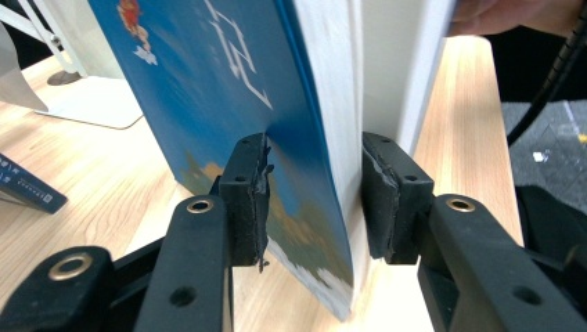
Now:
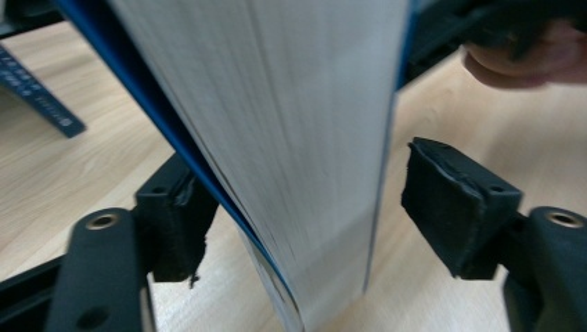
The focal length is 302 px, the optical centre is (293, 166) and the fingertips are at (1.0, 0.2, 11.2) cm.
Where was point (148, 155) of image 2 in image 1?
[148, 207]
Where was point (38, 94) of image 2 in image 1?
[18, 178]
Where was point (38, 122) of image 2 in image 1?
[6, 207]
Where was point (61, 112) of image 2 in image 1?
[42, 189]
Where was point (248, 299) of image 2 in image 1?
[295, 297]
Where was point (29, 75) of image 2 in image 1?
[7, 161]
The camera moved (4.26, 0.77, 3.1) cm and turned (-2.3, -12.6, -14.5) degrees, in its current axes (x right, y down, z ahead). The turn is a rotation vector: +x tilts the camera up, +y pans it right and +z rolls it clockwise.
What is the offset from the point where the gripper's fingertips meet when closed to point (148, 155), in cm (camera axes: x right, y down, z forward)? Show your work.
In image 1: (148, 207)
Lens distortion: small
With the camera's turn undone = (148, 207) rotated by (2.3, 12.6, 14.5) degrees = (219, 166)
Parallax in x = 219 - 148 = 71 px
Pixels from centre = 219 - 293 = -74 px
Depth = (focal length × move right - pixels from centre × move ahead) / parallax = (302 × 4.26 - (-74) × 3.1) / 71 = (1286.52 - (-229.4)) / 71 = 1515.92 / 71 = 21.4 cm
Right of the camera = (x - centre x) × depth / focal length = (148 - 293) × 21.4 / 302 = -10.3 cm
Down from the camera = (y - centre y) × depth / focal length = (155 - 166) × 21.4 / 302 = -0.8 cm
Offset = (right, down, depth) - fingertips = (-10.3, -0.8, 21.4) - (1.0, 0.2, 11.2) = (-11.3, -1.0, 10.2) cm
Would closing now pinch that exact spot? no
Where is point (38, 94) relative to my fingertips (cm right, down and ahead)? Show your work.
In image 1: (18, 178)
Lens distortion: small
With the camera's turn undone = (18, 178) rotated by (2.3, 12.6, 14.5) degrees = (126, 113)
Parallax in x = 126 - 38 = 88 px
Pixels from centre = 126 - 293 = -167 px
Depth = (focal length × move right - pixels from centre × move ahead) / parallax = (302 × 4.26 - (-167) × 3.1) / 88 = (1286.52 - (-517.7)) / 88 = 1804.22 / 88 = 20.5 cm
Right of the camera ≈ -17.6 cm
Down from the camera ≈ -4.9 cm
Offset = (right, down, depth) - fingertips = (-17.6, -4.9, 20.5) - (1.0, 0.2, 11.2) = (-18.6, -5.1, 9.3) cm
Would closing now pinch that exact spot? no
